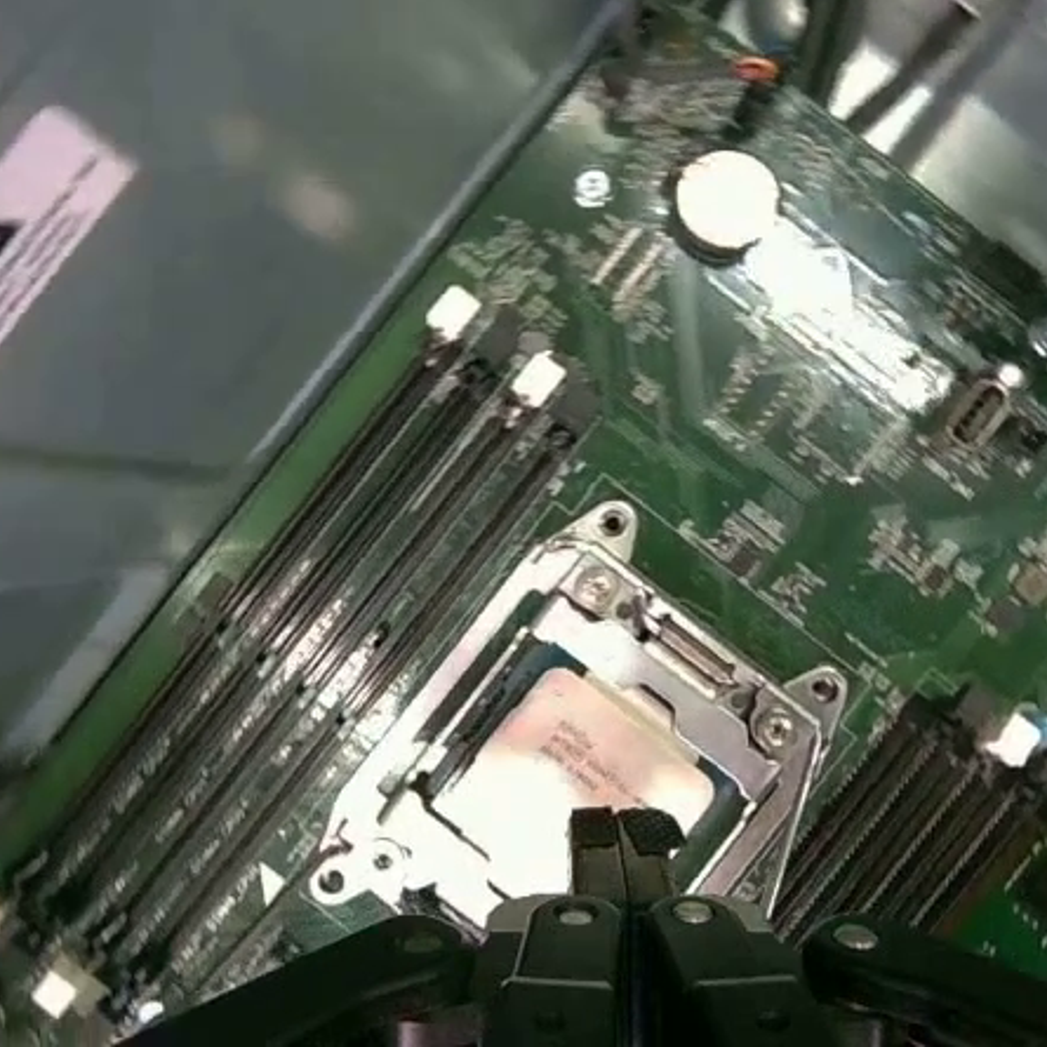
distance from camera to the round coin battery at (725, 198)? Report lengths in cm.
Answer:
That's 18.9 cm.
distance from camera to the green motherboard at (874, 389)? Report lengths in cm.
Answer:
That's 19.5 cm.
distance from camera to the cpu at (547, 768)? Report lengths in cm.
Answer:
That's 18.5 cm.
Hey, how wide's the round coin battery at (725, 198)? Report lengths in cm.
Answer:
My estimate is 2.1 cm.
